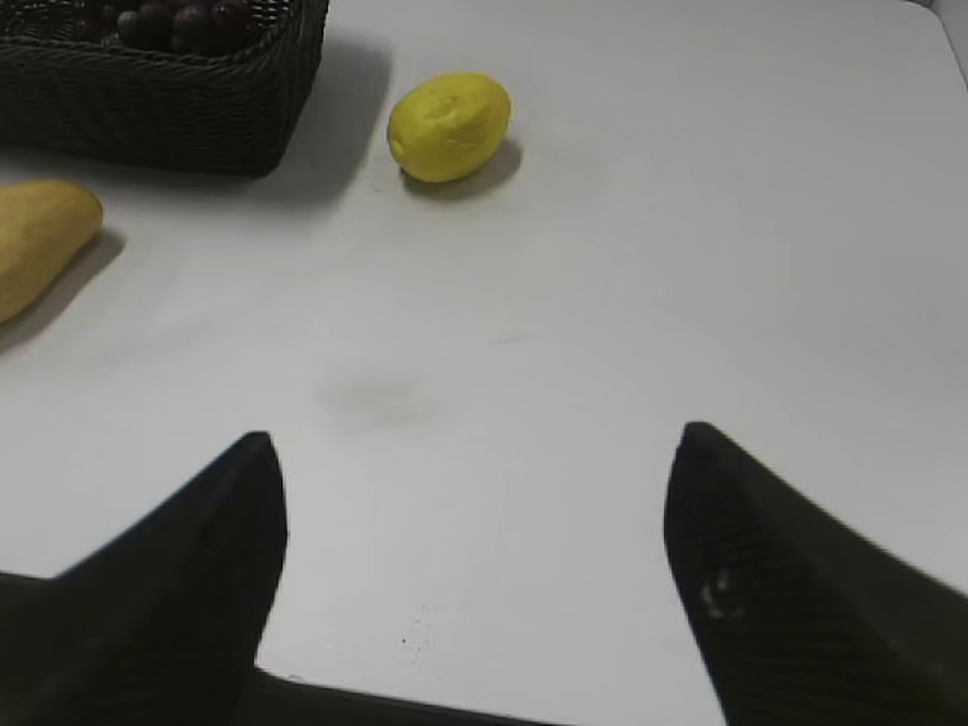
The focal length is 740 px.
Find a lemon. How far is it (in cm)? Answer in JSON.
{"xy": [446, 126], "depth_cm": 43.7}
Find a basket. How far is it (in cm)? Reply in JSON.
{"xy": [167, 93], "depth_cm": 39.9}
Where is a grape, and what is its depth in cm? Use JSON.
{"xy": [180, 26], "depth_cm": 48.7}
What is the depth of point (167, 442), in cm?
36.2
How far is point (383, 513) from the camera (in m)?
0.342
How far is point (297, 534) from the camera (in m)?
0.336
